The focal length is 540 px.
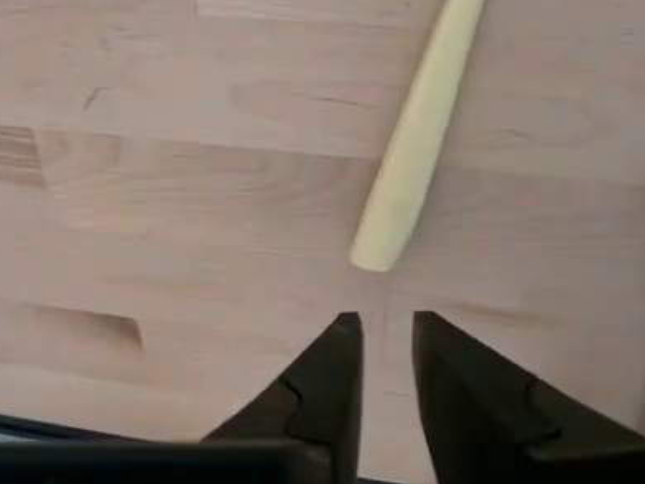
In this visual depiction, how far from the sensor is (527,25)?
17.2cm

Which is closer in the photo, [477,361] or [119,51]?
[477,361]

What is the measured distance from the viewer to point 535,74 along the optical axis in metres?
0.180

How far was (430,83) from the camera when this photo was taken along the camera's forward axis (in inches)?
7.20

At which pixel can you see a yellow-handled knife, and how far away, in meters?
(417, 124), 0.191 meters

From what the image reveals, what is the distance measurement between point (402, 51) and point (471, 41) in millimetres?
23

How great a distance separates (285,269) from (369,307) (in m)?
0.042

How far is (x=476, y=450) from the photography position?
0.232 feet

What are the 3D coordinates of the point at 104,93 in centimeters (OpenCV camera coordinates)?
(-8.6, -5.9, 21.1)

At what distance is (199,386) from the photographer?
29.1cm

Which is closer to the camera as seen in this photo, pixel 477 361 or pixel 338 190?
pixel 477 361

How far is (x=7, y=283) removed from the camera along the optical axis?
0.275 metres

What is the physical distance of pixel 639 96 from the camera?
6.98 inches

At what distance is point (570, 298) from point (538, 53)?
4.09 inches

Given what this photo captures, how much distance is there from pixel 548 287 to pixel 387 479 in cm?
15.8

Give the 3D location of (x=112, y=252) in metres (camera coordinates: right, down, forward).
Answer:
(-0.099, 0.005, 0.252)

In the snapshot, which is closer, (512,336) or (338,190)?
(338,190)

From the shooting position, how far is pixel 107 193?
236 millimetres
